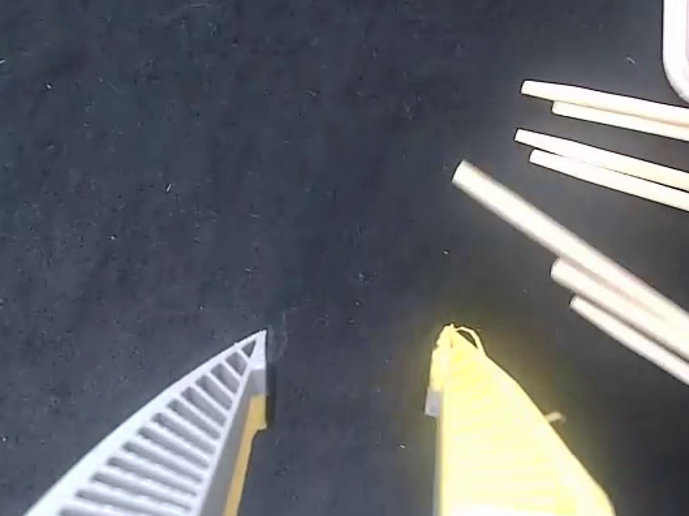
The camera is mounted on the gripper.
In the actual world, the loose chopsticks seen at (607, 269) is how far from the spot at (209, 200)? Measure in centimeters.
That's roughly 14 cm.

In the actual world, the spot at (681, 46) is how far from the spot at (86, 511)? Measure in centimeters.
That's roughly 22 cm.

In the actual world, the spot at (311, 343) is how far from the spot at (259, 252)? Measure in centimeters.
That's roughly 4 cm.

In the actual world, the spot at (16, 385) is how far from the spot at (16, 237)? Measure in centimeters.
That's roughly 5 cm.

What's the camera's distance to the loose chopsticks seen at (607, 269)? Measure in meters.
Looks like 0.21 m.

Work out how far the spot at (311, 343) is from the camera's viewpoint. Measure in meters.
It's roughly 0.21 m from the lens.

